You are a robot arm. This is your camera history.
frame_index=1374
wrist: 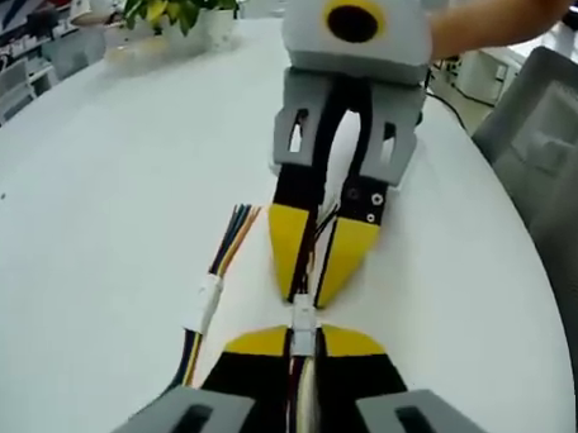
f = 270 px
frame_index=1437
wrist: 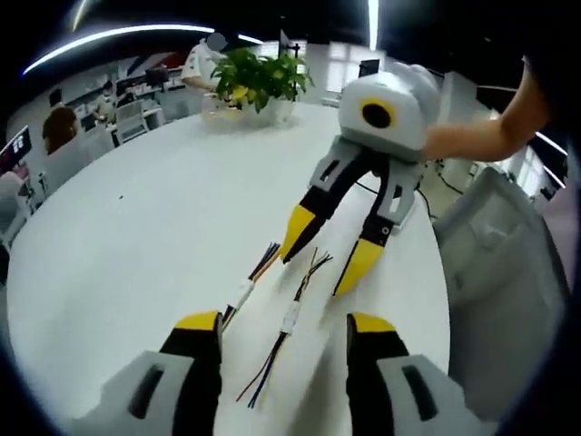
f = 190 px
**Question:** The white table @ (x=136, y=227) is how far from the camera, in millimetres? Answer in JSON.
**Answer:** {"answer_mm": 226}

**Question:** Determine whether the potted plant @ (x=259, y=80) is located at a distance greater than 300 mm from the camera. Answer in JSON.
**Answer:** {"answer": true}

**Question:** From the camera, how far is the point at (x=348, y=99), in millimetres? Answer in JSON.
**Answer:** {"answer_mm": 120}

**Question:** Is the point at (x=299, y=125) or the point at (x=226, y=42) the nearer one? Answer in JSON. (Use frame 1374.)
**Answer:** {"answer": "point at (x=299, y=125)"}

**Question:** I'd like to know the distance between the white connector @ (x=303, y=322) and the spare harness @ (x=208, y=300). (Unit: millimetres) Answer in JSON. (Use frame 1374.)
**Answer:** {"answer_mm": 50}

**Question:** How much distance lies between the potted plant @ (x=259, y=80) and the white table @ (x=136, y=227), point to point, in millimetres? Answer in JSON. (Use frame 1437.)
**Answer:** {"answer_mm": 594}

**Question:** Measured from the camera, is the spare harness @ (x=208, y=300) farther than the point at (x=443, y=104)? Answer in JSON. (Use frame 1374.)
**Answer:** {"answer": false}

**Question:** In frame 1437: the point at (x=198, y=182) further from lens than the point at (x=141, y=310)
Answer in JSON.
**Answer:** {"answer": true}

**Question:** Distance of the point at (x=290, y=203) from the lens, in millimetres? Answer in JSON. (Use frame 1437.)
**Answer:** {"answer_mm": 293}

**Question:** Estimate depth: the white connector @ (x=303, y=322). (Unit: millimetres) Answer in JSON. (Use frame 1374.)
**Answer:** {"answer_mm": 124}

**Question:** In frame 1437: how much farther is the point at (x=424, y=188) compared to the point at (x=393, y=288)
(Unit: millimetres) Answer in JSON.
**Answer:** {"answer_mm": 2168}

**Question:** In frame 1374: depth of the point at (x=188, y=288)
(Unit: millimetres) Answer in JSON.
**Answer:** {"answer_mm": 141}

